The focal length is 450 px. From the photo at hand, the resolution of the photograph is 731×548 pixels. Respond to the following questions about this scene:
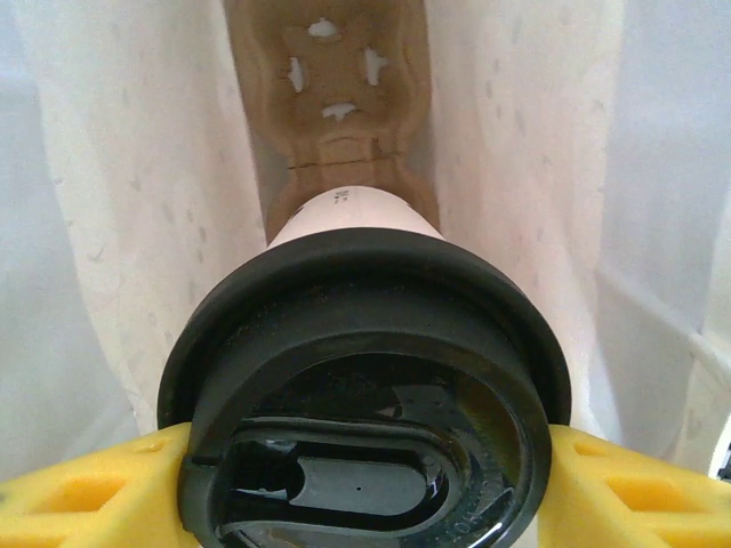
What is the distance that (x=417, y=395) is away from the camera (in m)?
0.07

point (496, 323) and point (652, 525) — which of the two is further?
point (496, 323)

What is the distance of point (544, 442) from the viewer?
0.250 feet

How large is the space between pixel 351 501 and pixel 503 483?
0.090 ft

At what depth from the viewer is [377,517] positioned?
83 millimetres

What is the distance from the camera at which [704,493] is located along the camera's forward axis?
0.214 ft

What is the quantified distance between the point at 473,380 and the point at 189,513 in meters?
0.05

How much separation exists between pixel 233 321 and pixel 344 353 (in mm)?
24

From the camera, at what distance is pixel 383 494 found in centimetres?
8.0

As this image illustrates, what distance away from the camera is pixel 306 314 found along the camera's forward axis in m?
0.07

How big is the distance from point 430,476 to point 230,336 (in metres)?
0.04

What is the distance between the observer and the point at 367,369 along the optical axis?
70 mm

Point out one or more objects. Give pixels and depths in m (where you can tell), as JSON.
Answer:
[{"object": "takeout coffee", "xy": [363, 389], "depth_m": 0.072}, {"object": "brown cup carrier", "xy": [331, 91]}, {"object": "bag walls", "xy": [126, 228]}]

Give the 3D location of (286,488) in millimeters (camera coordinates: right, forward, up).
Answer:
(-14, 78, -37)

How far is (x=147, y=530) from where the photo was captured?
0.227 feet

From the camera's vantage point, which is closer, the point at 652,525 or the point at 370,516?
the point at 652,525

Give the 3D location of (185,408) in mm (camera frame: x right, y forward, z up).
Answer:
(-35, 87, -25)
